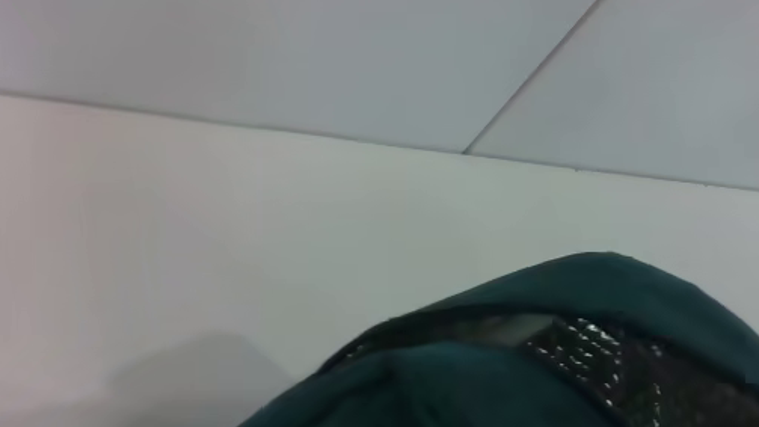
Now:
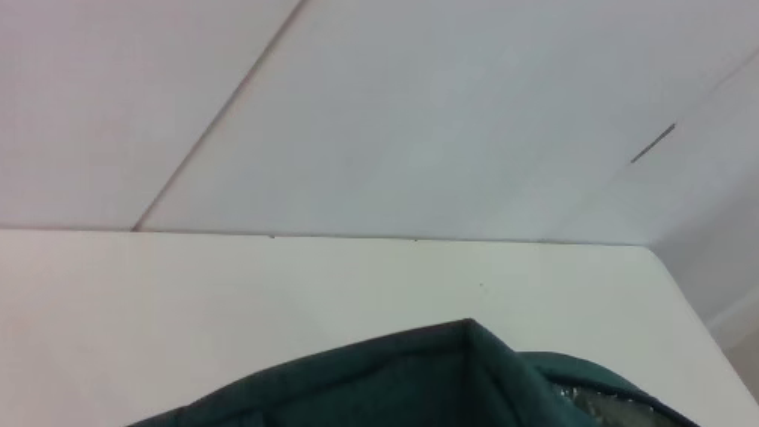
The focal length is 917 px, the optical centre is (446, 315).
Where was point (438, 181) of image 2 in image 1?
[742, 125]
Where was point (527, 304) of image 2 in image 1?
out of view
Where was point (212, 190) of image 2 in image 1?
[535, 120]
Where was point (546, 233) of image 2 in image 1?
out of view
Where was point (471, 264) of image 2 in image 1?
out of view
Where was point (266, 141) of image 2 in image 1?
[593, 73]
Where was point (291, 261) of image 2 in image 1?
[592, 194]
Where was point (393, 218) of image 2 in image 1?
[690, 160]
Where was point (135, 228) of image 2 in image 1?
[464, 151]
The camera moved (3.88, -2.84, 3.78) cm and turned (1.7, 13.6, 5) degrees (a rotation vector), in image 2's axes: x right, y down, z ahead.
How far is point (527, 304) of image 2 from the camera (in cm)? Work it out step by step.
In image 1: out of view, so can't triangulate
Depth: about 69.6 cm
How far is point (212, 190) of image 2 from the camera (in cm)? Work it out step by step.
In image 1: (535, 120)
Lens distortion: small
Corrected for the turn = (535, 120) rotated by (-1.7, -13.6, -5) degrees = (300, 150)
Parallax in x = 300 - 212 = 88 px
Pixels from centre = 300 - 446 = -146 px
Depth = (focal length * move right - pixels from centre * move ahead) / parallax = (917 * 3.88 - (-146) * 3.78) / 88 = (3557.96 - (-551.88)) / 88 = 4109.84 / 88 = 46.7 cm
